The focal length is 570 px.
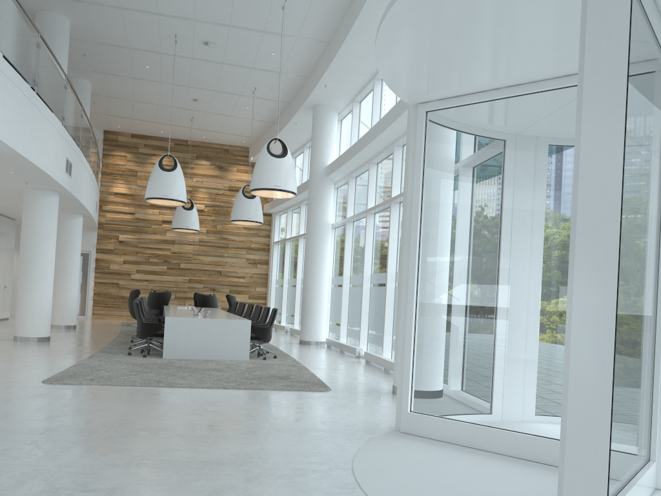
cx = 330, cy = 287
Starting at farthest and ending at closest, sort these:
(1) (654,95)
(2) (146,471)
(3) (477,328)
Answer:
1. (3) (477,328)
2. (2) (146,471)
3. (1) (654,95)

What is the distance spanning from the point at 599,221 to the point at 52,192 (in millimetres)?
11627

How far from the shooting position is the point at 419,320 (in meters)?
5.37

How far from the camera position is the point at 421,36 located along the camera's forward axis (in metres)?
4.07

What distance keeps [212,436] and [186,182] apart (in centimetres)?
1743

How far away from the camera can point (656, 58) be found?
2365 mm

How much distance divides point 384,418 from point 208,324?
196 inches

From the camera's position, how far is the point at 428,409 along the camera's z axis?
17.3 ft

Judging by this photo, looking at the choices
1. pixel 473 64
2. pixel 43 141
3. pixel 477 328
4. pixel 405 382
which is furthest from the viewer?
pixel 43 141

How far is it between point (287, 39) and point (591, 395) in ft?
38.0

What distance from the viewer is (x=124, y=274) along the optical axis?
806 inches

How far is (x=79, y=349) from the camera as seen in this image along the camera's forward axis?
1068 cm

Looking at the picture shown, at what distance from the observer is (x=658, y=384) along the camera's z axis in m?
2.31

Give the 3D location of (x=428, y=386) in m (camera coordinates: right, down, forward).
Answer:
(0.91, 0.91, 5.28)

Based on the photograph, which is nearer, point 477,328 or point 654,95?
point 654,95

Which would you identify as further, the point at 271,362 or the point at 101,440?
the point at 271,362

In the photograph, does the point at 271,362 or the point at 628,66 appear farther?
the point at 271,362

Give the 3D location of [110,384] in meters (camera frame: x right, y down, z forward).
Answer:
(-2.72, 1.20, 7.08)

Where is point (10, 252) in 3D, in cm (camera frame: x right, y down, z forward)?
(-975, -106, 1741)

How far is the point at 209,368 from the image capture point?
9018 mm

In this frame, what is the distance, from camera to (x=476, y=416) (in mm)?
4981

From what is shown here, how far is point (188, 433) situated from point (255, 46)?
10.2 m

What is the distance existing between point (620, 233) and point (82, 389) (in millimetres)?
6130
